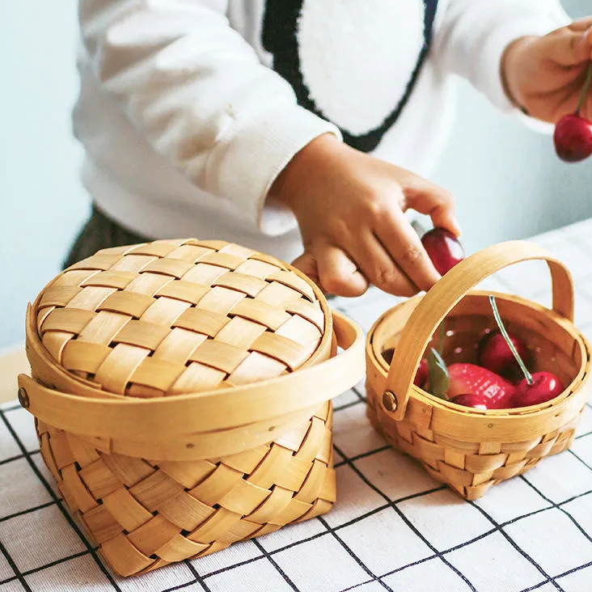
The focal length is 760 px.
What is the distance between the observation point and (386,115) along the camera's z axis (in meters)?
0.79

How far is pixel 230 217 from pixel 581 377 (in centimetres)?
39

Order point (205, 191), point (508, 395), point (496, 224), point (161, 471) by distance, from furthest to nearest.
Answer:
1. point (496, 224)
2. point (205, 191)
3. point (508, 395)
4. point (161, 471)

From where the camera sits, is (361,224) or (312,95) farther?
(312,95)

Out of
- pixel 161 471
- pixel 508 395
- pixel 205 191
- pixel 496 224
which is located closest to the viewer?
pixel 161 471

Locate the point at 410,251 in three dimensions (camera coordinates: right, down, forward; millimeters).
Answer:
(83, -33, 557)

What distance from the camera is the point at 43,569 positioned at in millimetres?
493

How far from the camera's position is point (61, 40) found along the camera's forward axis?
3.71 ft

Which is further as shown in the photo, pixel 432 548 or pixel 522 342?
pixel 522 342

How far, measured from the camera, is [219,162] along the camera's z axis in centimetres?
63

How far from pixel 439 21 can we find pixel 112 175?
15.2 inches

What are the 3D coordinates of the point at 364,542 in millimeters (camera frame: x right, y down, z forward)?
(46, 165, 510)

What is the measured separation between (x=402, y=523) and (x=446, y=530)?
3 centimetres

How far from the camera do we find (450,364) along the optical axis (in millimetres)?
630

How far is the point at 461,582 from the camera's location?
48cm

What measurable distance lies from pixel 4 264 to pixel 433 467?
3.00 ft

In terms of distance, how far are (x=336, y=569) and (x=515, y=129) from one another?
1.17 m

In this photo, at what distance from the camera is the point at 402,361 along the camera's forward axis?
0.50 metres

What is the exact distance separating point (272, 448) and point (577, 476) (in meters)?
0.24

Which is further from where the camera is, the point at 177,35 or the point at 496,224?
the point at 496,224

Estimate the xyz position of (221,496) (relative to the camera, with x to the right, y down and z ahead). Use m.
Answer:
(-0.05, 0.12, 0.46)

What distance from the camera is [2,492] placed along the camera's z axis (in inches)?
21.8

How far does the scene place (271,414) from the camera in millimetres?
432
